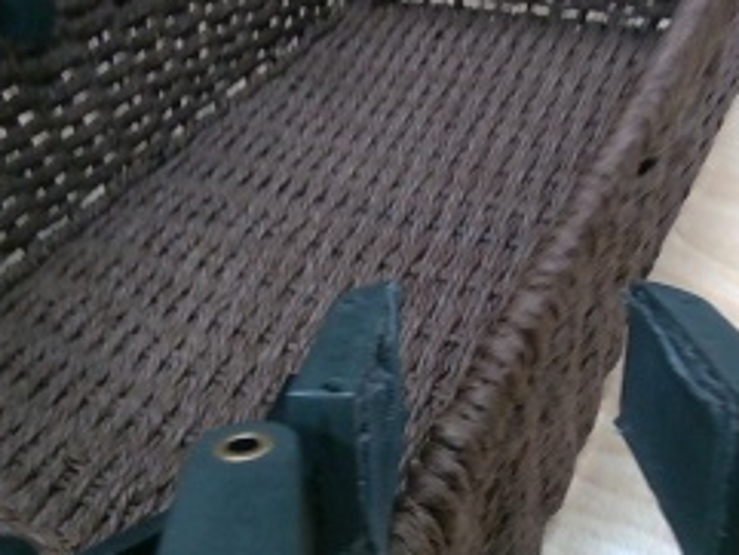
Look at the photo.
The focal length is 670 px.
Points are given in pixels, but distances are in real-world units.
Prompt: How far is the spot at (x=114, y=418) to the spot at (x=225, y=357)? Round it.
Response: 0.04 meters.

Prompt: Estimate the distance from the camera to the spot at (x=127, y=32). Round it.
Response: 0.33 meters.

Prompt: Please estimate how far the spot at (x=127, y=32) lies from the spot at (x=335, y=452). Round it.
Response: 0.30 meters.

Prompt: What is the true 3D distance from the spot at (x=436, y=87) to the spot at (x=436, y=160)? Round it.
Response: 0.06 meters.

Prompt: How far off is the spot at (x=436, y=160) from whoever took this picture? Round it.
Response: 0.31 meters.

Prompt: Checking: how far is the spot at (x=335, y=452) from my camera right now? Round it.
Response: 0.07 meters.

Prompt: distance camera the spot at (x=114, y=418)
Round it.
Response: 0.25 meters.

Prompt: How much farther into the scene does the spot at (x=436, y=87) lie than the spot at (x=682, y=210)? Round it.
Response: 0.08 meters.

